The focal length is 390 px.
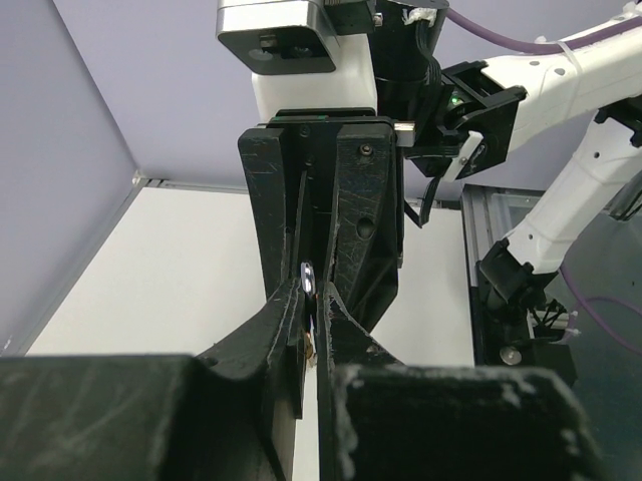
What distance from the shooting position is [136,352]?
0.619 m

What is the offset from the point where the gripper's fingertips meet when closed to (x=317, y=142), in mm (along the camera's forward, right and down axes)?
(32, 1, -63)

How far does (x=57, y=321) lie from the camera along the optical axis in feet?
2.179

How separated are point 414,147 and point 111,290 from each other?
2.098ft

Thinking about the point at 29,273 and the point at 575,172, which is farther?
the point at 29,273

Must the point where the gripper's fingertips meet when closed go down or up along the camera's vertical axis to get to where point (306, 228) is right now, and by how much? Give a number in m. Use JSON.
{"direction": "up", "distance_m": 0.024}

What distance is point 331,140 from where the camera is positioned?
179 mm

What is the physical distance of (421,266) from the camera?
70.5 centimetres

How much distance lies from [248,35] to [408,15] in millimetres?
97

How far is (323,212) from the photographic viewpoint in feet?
0.668

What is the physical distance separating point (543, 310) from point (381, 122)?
1.911 feet

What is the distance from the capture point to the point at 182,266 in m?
0.732

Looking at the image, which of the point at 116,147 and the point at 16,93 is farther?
the point at 116,147

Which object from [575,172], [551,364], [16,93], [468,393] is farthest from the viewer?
[16,93]

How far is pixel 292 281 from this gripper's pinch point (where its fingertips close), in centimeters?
1.4

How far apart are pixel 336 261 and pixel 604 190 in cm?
38.4

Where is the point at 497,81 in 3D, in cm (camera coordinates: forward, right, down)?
(28.4, 12.5, -11.9)

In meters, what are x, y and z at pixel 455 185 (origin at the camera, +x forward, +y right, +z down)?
(0.816, 0.272, -0.122)

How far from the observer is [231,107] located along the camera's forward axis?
0.767 metres

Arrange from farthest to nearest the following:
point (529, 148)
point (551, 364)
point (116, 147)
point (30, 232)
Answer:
point (116, 147), point (529, 148), point (30, 232), point (551, 364)

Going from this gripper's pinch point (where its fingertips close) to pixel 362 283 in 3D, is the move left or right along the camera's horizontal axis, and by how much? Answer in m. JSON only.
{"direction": "right", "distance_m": 0.022}

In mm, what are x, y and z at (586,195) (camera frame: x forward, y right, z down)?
(428, 287, -53)

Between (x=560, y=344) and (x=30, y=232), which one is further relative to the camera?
(x=30, y=232)

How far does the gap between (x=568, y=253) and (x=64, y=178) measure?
0.932 meters

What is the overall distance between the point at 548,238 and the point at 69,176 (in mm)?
800

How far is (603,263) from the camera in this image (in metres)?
0.686

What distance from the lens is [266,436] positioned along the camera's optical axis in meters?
0.059
